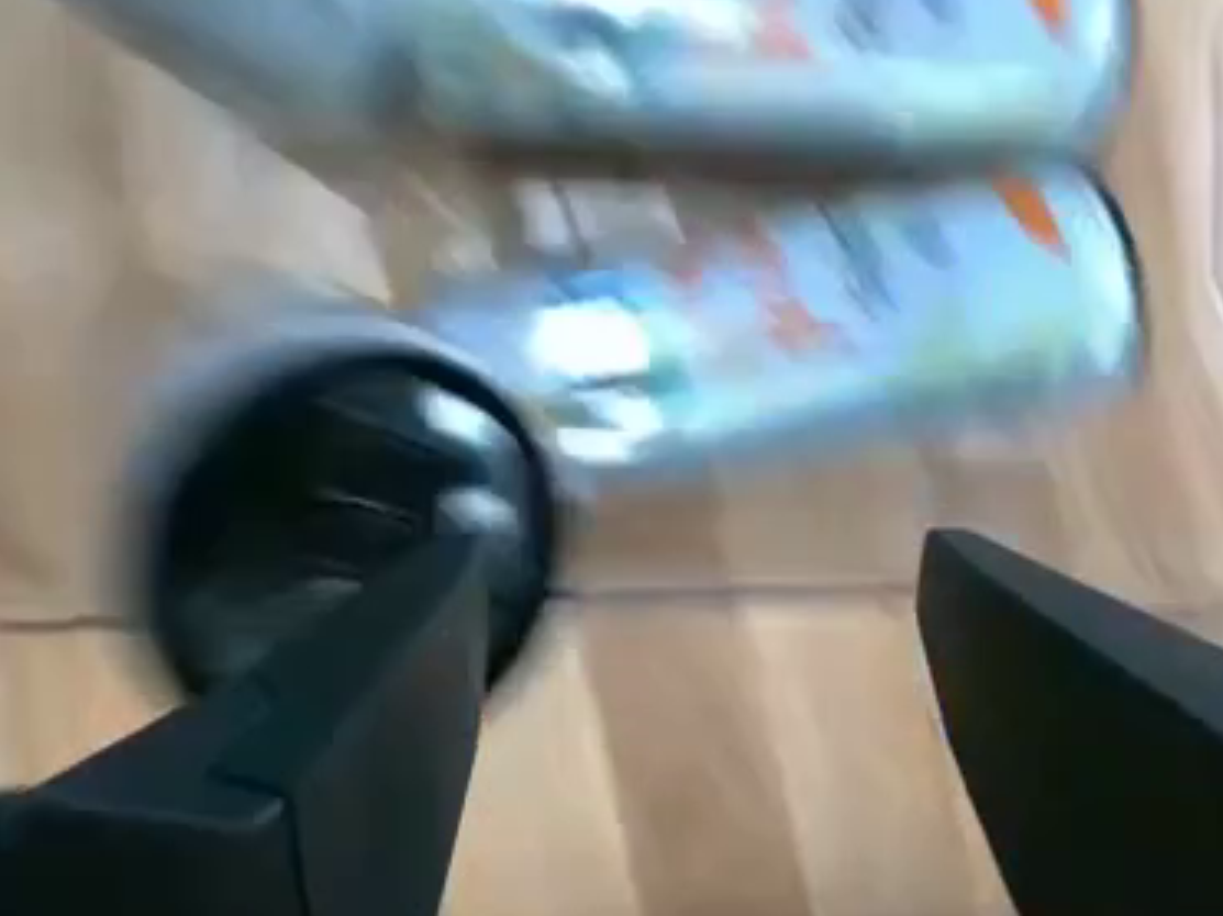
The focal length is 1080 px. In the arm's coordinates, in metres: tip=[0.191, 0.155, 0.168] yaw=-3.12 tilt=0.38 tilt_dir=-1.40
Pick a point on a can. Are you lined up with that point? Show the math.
Can: at (819, 31)
Where the gripper would land: (700, 473)
Error right in the picture ≈ 0.026 m
Error up in the picture ≈ 0.101 m
Picture right, in the arm's axes = (cos(yaw), sin(yaw)) = (cos(-3.12), sin(-3.12)) = (-1.000, -0.022)
Picture up, in the arm's axes = (-sin(yaw), cos(yaw)) = (0.022, -1.000)
Move = error right × picture right + error up × picture up = 0.026 × (-1.000, -0.022) + 0.101 × (0.022, -1.000) = (-0.024, -0.102) m
New position = tip + move = (0.191, 0.155) + (-0.024, -0.102) = (0.167, 0.053) m
Length of the move = √((-0.024)² + (-0.102)²) = 0.105 m
Lined up (within 0.02 m)? 0.105 ≥ 0.02, so no
